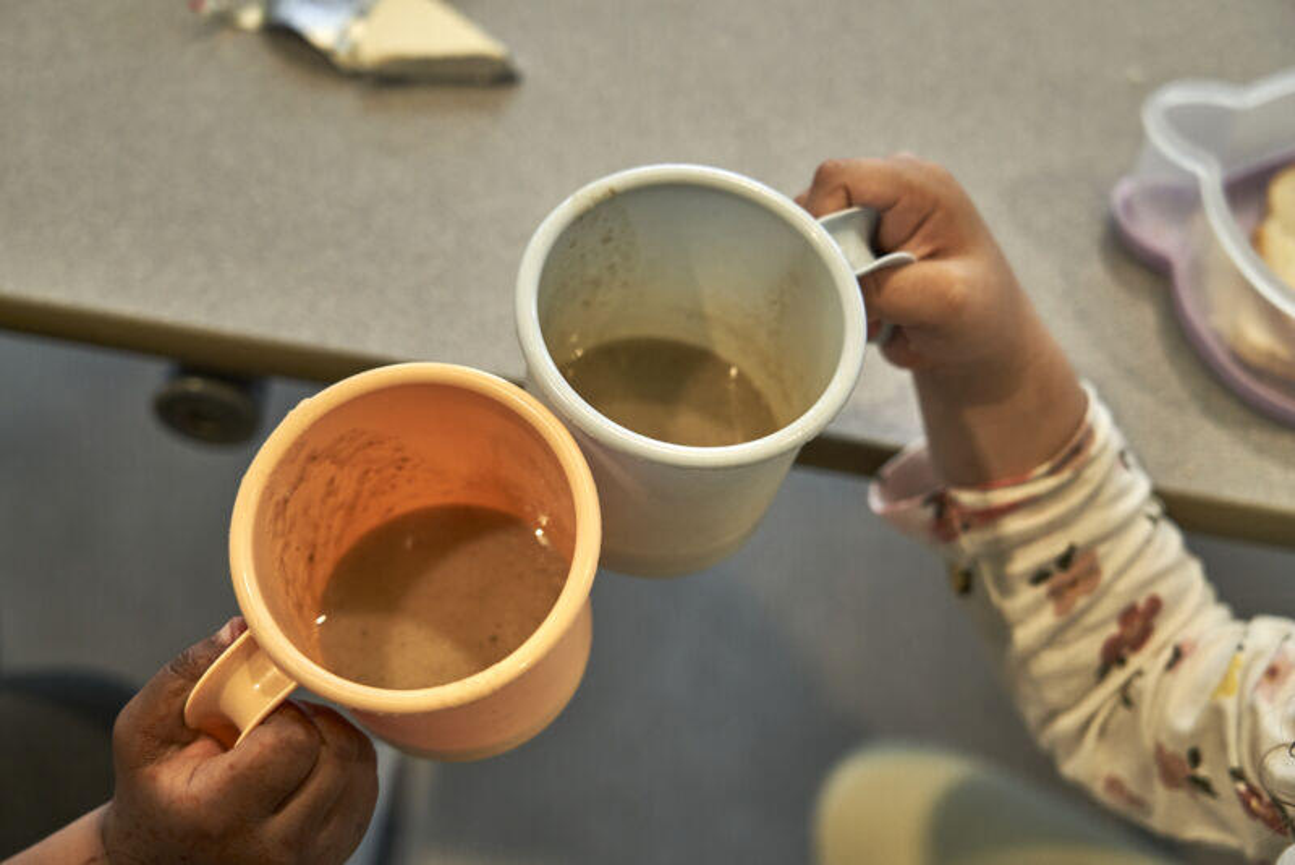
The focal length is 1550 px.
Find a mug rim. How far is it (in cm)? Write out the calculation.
Location: (499, 668)
Edges: (240, 603), (593, 480)
Apparent size = √((593 - 240)² + (603 - 480)²) = 374 px
Real size ≈ 7.6 cm
Depth = focal length · real size / apparent size = 1550 · 7.6 / 374 = 31.5 cm
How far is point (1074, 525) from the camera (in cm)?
45.0
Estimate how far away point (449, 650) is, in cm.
35.7
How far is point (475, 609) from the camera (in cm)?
36.3
